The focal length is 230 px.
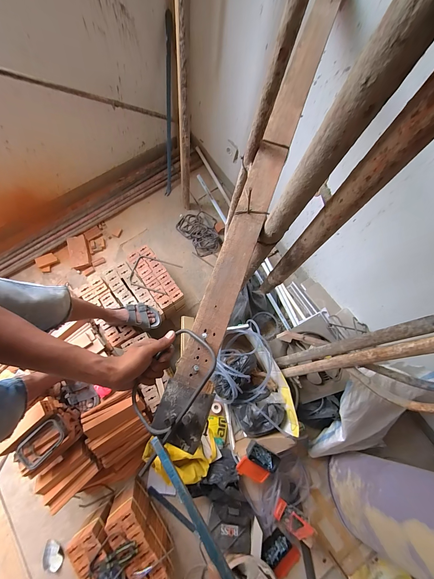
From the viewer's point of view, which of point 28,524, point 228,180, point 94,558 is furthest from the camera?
point 228,180

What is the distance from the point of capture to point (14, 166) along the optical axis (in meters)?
1.148

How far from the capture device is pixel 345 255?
1.132 m

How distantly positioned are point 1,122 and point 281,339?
1561 mm

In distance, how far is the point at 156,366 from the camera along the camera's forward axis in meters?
0.387

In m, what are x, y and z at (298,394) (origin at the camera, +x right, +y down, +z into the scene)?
(0.416, 0.560, 1.209)

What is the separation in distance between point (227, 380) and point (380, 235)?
0.852 metres

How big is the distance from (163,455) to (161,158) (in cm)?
178.7

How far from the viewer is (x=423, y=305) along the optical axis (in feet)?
3.180

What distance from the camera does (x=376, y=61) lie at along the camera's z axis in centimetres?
21.4

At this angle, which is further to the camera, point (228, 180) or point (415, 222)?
point (228, 180)

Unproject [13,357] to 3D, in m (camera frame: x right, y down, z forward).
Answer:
(-0.304, 0.103, 0.319)

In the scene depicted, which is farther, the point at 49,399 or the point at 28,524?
the point at 28,524

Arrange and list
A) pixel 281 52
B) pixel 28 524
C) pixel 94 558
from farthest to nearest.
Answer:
pixel 28 524
pixel 94 558
pixel 281 52

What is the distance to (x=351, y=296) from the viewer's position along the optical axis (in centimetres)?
121.8

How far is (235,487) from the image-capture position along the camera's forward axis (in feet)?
3.241

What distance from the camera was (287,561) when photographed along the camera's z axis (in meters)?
1.010

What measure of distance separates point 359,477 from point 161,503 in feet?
3.054

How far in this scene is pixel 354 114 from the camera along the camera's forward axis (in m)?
0.248

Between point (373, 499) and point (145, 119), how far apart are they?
2.095 metres

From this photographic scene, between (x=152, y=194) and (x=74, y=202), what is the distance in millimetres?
478

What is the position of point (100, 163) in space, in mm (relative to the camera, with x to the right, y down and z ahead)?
(-709, -739, 1422)
